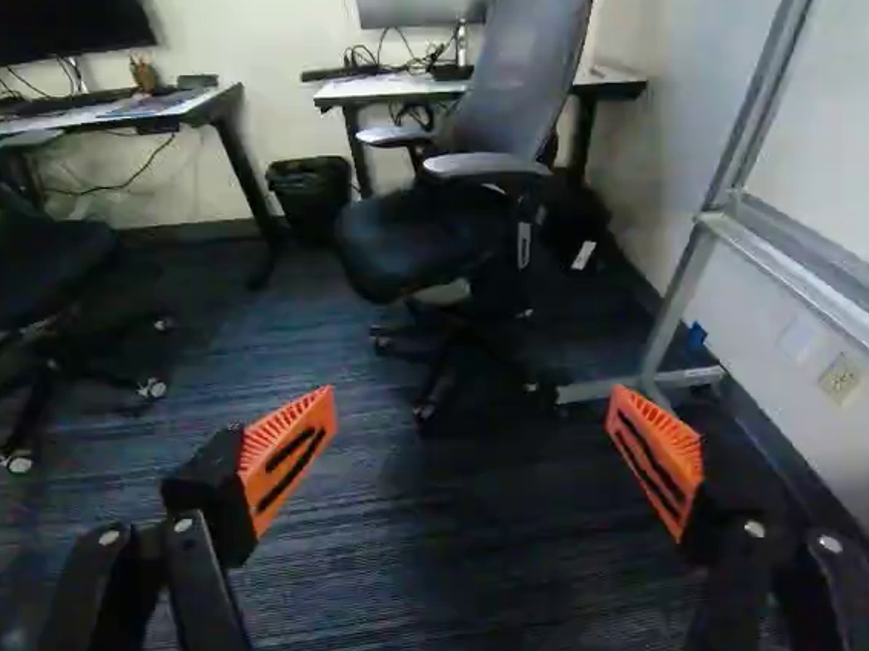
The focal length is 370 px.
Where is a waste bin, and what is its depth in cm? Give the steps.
Location: (312, 186)
Opposite edges: (308, 158), (308, 243)
Apparent span = 243 - 158 = 85 px
Real span: about 42.3 cm
Distance = focal length * real span / apparent span = 370 * 42.3 / 85 = 184.1 cm
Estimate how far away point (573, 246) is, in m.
1.761
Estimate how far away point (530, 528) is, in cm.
90.4
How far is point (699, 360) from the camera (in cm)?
127.2
